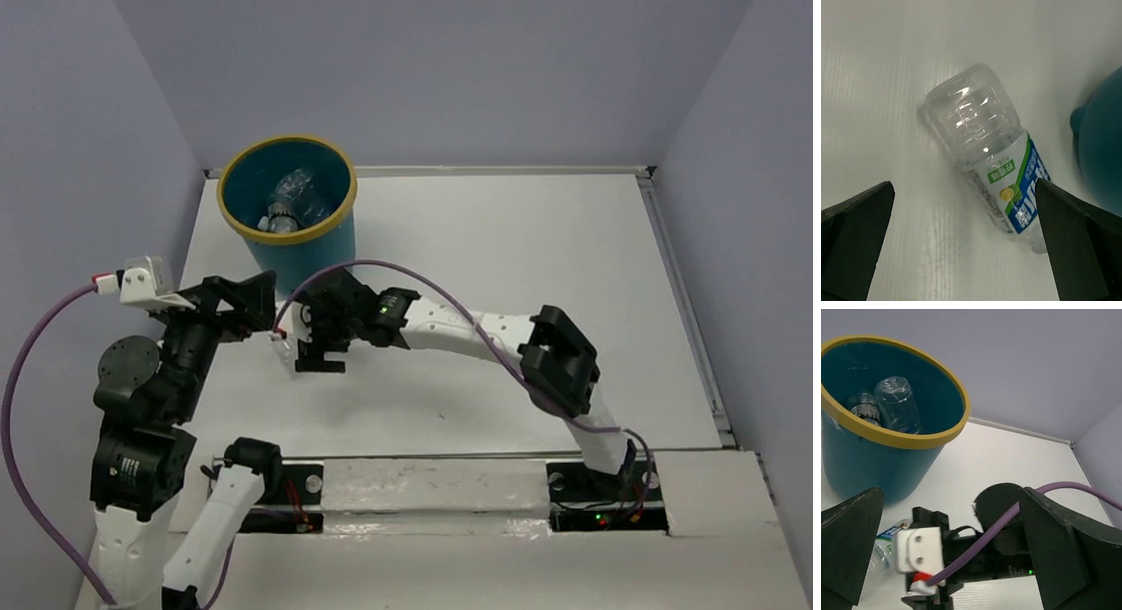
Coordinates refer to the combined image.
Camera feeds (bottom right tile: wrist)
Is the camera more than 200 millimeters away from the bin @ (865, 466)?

Yep.

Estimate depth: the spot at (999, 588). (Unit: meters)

0.537

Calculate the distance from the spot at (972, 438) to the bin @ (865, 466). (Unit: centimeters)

48.8

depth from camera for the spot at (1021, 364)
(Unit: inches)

30.6

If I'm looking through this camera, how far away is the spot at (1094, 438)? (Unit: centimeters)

107.6

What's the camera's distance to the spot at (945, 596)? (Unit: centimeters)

27.3

